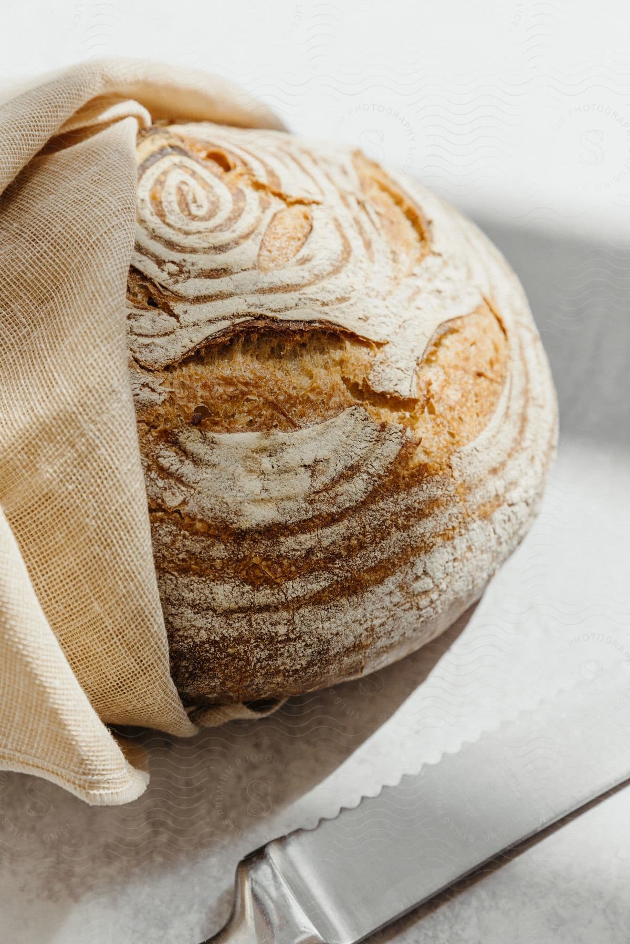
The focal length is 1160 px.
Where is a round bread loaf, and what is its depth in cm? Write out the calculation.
Location: (321, 410)
Edge pixels: (293, 137), (349, 675)
Size in pixels = √((349 - 293)² + (675 - 137)²) = 541 px
Physical size ≈ 18.0 cm
Depth = focal length × physical size / size in pixels = 1160 × 18.0 / 541 = 38.6 cm
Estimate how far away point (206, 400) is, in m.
0.38
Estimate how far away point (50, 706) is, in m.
0.35
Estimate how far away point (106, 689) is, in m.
0.37
